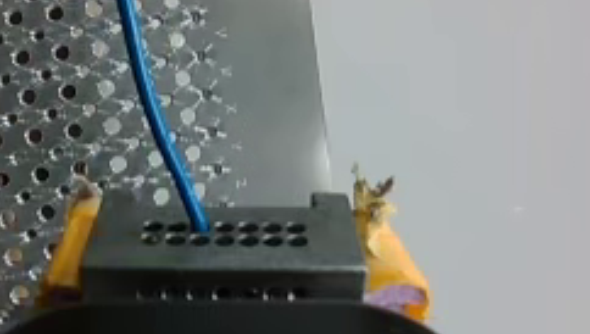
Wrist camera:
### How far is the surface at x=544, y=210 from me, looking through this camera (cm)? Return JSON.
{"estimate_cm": 46.0}

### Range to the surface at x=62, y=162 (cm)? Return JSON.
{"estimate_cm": 38.4}

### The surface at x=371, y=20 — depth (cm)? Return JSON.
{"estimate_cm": 42.7}

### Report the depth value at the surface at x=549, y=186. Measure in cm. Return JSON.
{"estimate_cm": 45.9}

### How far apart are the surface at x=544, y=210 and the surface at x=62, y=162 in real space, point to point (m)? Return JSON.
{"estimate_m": 0.286}

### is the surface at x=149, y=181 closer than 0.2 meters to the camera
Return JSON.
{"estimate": false}

